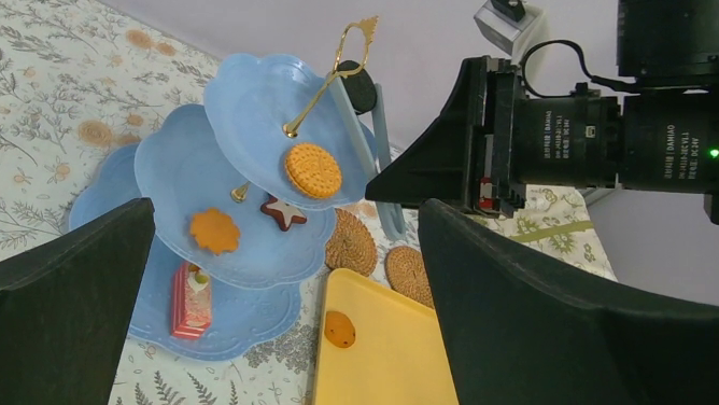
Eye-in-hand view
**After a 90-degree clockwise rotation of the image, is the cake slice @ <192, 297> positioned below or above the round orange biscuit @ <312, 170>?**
above

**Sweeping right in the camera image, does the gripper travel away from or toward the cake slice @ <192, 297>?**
away from

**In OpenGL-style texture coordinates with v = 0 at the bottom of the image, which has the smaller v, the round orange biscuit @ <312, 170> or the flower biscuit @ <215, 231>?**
the flower biscuit

